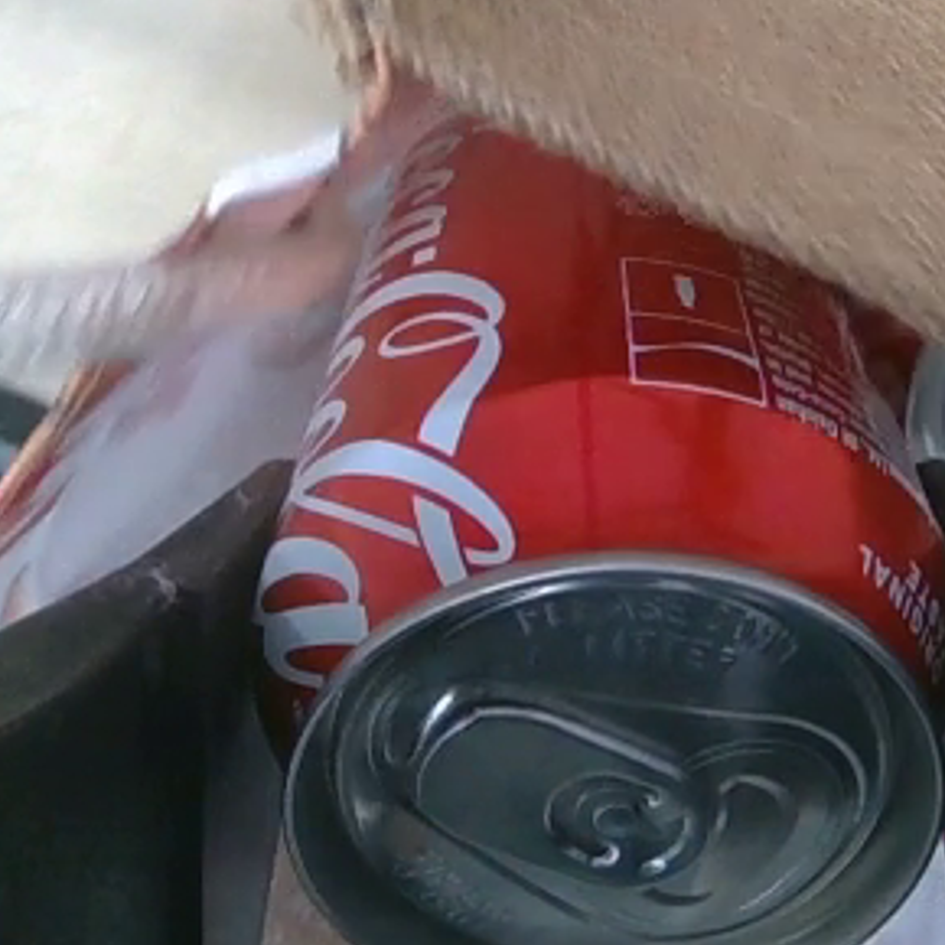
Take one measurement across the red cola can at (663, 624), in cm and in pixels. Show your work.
Real size ≈ 5.8 cm
Edges: (287, 505), (936, 711)
Size in pixels = √((936 - 287)² + (711 - 505)²) = 681 px
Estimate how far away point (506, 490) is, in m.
0.101
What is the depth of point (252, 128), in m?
0.295
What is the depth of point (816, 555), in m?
0.101
